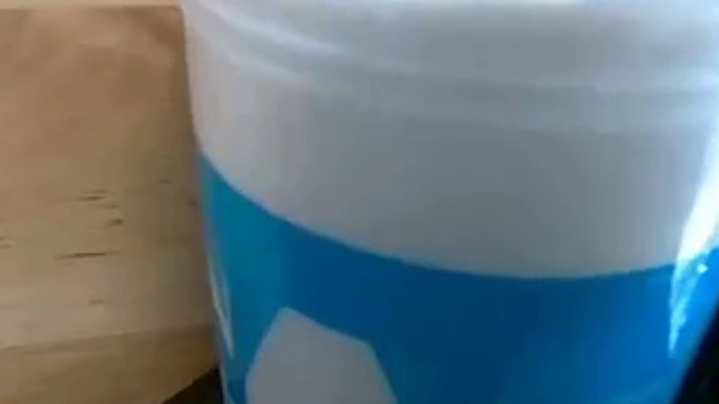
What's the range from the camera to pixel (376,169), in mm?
55 millimetres
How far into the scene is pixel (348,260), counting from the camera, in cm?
5.8 centimetres
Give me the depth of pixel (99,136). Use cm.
7.5 centimetres
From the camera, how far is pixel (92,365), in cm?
9.0 centimetres
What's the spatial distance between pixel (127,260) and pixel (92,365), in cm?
1.7 centimetres
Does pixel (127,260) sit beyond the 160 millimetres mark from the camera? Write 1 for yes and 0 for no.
0
